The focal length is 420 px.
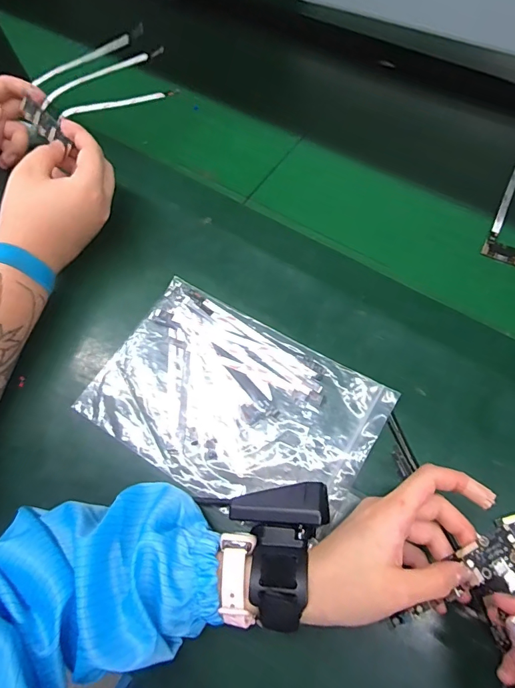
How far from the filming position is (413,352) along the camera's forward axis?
1.257 ft

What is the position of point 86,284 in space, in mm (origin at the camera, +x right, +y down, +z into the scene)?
(-181, -63, 439)

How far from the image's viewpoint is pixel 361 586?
247 millimetres

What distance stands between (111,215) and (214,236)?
11.2 cm

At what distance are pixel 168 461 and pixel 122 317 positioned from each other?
152mm

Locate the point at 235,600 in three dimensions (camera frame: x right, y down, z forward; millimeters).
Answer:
(-14, 160, 260)

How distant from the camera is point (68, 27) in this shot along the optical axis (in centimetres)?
95.4

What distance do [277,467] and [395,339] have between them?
0.16 m

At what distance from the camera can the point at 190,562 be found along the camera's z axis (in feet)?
0.88

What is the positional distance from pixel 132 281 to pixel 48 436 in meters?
0.17

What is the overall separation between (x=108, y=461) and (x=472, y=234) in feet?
1.41

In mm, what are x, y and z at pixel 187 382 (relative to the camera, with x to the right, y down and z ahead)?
(-65, 36, 385)

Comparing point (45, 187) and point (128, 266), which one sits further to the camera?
point (128, 266)

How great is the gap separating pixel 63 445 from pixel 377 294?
322 millimetres

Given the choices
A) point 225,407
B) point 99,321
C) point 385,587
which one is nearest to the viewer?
point 385,587

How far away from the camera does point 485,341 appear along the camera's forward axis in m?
0.39

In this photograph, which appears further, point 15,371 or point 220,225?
point 220,225

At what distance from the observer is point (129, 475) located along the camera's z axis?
35.5 centimetres

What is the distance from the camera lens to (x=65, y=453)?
0.37 meters

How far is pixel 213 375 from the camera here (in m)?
0.39

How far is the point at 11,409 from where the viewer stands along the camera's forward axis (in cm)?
39.1

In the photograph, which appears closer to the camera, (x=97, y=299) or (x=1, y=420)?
(x=1, y=420)

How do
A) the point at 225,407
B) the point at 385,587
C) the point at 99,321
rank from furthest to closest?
1. the point at 99,321
2. the point at 225,407
3. the point at 385,587
